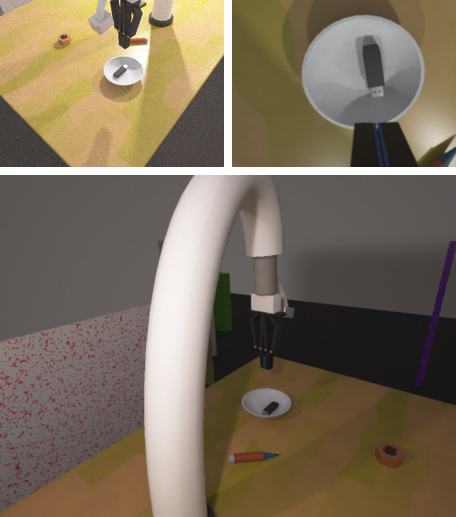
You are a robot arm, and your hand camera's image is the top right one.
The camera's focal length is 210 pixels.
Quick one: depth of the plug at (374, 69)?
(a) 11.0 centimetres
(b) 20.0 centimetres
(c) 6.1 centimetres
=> (b) 20.0 centimetres
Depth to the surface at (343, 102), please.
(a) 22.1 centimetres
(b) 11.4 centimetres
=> (a) 22.1 centimetres
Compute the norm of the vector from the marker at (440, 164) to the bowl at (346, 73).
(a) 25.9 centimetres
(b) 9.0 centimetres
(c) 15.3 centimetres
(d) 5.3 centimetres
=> (c) 15.3 centimetres
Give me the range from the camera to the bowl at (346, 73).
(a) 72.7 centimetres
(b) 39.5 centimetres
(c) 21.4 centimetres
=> (c) 21.4 centimetres
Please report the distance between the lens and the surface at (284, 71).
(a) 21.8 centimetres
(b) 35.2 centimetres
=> (a) 21.8 centimetres
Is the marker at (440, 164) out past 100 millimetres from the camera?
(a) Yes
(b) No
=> (a) Yes
